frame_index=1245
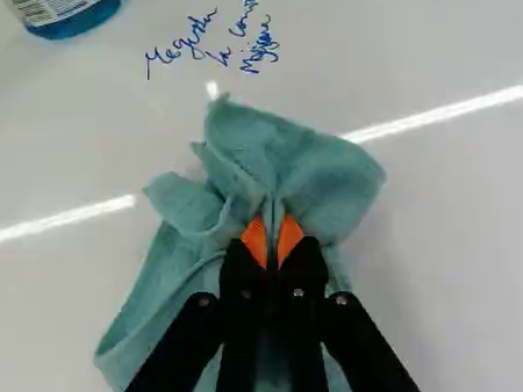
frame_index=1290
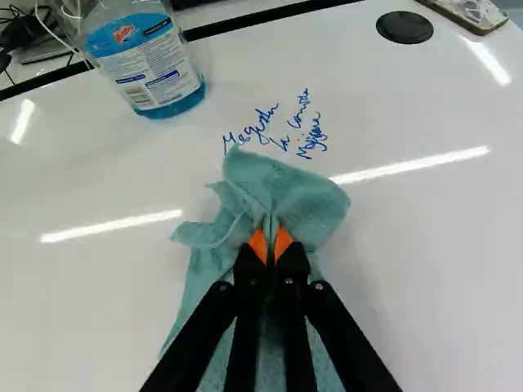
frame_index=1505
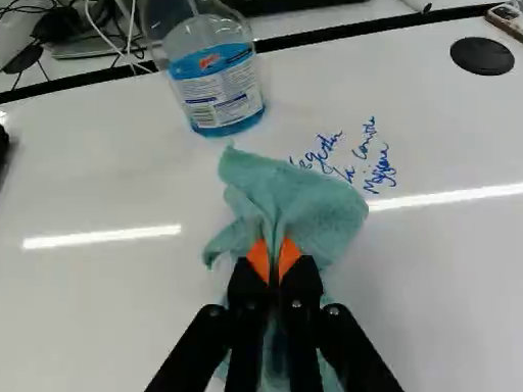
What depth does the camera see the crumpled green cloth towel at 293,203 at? 16.1 cm
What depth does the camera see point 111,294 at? 27.4 cm
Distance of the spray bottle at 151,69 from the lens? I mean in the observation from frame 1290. 22.9 cm
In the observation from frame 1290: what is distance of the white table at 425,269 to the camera 19.1 cm
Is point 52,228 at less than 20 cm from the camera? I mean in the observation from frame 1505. No
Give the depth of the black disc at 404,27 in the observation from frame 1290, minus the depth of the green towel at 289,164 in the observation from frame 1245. 14.5 cm
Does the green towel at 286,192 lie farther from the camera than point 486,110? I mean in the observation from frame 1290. No
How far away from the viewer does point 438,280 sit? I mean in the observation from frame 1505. 23.1 cm
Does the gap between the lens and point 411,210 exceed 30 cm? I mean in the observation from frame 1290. No
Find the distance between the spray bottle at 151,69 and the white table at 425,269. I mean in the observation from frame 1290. 37.2 cm
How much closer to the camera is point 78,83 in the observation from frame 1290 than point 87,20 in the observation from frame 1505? 13.5 cm
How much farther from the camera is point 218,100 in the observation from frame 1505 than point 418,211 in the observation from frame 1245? 9.4 cm
